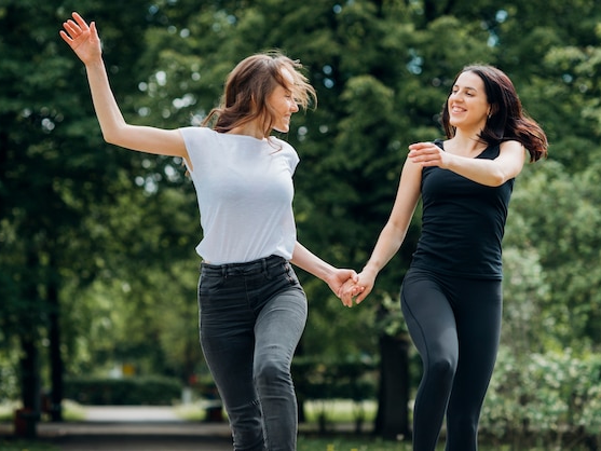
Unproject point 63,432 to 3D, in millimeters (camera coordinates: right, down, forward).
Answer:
(-5767, 5020, 25142)

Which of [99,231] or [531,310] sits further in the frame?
[99,231]

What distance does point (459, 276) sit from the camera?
16.3ft

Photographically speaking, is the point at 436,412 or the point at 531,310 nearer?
the point at 436,412

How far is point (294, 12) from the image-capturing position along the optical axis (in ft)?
65.0

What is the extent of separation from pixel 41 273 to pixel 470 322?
18234mm

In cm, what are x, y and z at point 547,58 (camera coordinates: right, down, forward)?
(428, -289, 1803)

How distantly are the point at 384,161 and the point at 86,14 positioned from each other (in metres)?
7.28

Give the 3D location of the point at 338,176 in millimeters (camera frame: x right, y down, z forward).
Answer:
(751, -977, 20650)

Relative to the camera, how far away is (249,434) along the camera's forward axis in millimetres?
4654

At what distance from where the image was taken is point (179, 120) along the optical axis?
65.0 ft

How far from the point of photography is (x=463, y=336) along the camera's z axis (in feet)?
16.2

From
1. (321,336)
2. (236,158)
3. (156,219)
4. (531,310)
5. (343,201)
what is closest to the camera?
(236,158)

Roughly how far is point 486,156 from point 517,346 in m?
9.61

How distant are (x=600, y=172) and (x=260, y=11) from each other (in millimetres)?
7206

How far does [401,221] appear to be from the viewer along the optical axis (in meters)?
5.37

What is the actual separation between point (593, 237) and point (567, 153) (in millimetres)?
2222

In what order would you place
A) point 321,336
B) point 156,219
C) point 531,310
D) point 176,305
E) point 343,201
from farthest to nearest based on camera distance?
point 176,305
point 321,336
point 156,219
point 343,201
point 531,310

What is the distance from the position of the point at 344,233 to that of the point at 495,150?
1441cm

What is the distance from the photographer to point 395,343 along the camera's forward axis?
2201 cm

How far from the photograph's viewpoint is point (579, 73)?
70.0 ft

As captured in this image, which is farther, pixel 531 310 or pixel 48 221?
pixel 48 221

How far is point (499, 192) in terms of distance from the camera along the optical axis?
16.5ft
